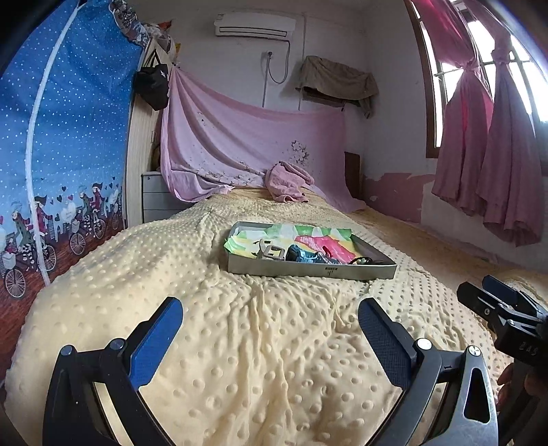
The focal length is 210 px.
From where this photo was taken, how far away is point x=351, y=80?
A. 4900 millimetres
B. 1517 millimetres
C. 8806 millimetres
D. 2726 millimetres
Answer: B
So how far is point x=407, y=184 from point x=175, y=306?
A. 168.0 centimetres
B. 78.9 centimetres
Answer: A
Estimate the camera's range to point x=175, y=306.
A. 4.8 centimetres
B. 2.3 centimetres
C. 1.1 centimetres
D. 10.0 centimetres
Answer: D
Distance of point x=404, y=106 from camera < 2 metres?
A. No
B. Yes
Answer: B
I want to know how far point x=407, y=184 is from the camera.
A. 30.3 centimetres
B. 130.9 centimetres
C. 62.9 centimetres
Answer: B
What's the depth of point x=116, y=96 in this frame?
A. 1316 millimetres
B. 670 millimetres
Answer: B
